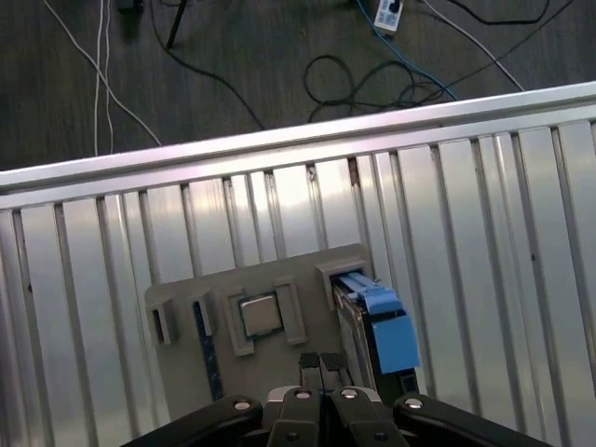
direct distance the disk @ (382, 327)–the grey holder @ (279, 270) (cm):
16.1
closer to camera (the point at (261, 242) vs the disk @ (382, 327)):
disk @ (382, 327)
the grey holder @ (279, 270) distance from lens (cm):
33.6
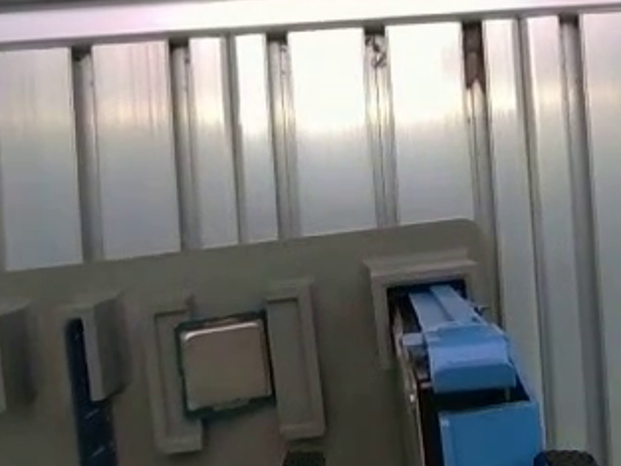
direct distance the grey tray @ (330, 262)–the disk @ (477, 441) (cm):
15.7
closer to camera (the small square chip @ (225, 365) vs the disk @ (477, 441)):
disk
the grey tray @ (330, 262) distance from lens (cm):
31.2
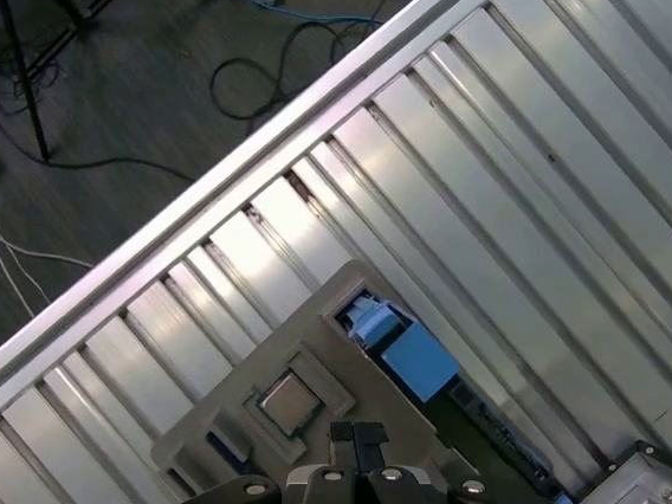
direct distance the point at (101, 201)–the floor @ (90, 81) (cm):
31.1
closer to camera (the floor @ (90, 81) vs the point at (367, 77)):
point at (367, 77)
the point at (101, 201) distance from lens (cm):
117.7
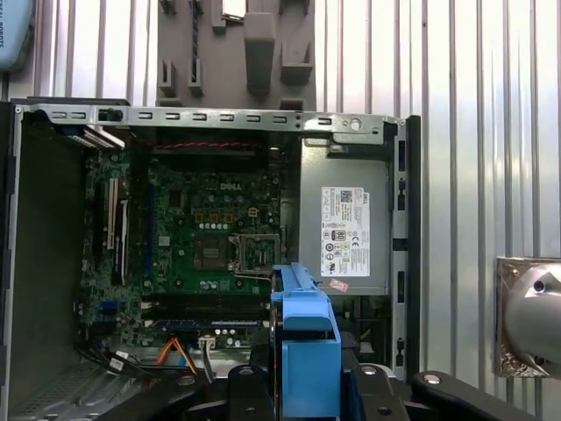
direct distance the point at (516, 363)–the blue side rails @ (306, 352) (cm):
48.5
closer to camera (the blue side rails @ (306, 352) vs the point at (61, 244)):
blue side rails @ (306, 352)
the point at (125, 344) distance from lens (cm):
42.3
